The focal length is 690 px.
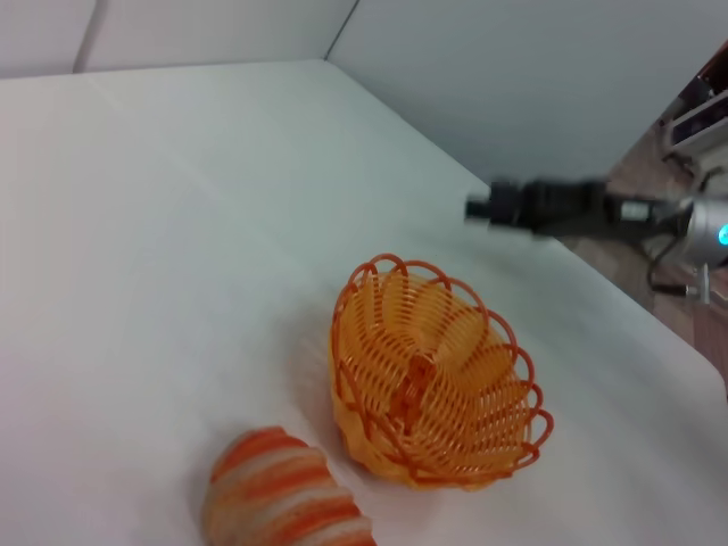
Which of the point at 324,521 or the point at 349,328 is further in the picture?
the point at 349,328

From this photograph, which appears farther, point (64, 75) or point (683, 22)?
point (683, 22)

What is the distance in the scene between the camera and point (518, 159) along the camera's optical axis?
0.81m

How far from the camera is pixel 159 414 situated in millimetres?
309

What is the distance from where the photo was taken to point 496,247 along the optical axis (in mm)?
666

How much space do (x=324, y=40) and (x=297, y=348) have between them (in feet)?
1.60

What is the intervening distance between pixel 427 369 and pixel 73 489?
219 millimetres

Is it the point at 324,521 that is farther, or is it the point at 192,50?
the point at 192,50

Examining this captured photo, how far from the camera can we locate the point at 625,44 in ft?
2.37

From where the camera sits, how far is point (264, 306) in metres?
0.41

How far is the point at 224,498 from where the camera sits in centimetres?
27.1

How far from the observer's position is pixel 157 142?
47.6 centimetres

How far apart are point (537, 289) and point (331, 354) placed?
13.71 inches

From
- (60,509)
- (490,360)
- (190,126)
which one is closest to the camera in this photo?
(60,509)

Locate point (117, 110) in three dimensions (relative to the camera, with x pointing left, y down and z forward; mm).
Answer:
(163, -113, 478)

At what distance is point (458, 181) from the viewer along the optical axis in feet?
2.46

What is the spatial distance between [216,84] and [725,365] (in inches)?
92.41

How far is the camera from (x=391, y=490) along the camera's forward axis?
352mm

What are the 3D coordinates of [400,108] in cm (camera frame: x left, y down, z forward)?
(-5.2, -19.7, 81.5)

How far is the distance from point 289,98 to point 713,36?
427mm

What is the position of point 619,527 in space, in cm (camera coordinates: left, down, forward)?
(-16.4, 15.7, 43.6)

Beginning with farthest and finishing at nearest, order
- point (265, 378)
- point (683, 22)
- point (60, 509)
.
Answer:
1. point (683, 22)
2. point (265, 378)
3. point (60, 509)

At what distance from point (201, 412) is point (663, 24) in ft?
2.05
